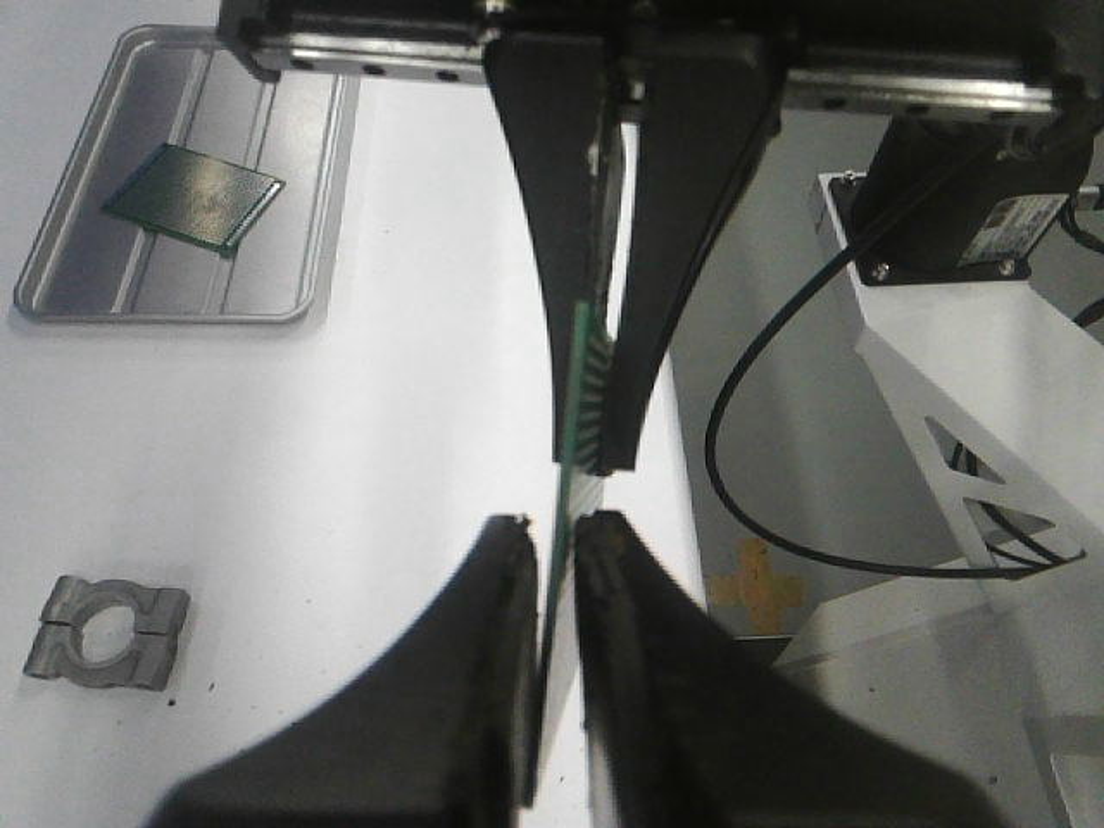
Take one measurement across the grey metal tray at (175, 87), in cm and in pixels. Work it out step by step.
True span ≈ 16.3 cm
Edge pixels: (73, 157), (334, 246)
Apparent span = √((334 − 73)² + (246 − 157)²) = 276 px
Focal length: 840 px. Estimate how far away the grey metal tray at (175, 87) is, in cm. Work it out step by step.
Distance = focal length × true span ÷ apparent span = 840 × 16.3 ÷ 276 = 49.6 cm
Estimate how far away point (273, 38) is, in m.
0.16
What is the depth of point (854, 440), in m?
1.27
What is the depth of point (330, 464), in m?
0.39
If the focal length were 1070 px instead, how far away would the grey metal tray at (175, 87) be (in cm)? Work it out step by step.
Distance = focal length × true span ÷ apparent span = 1070 × 16.3 ÷ 276 = 63.2 cm
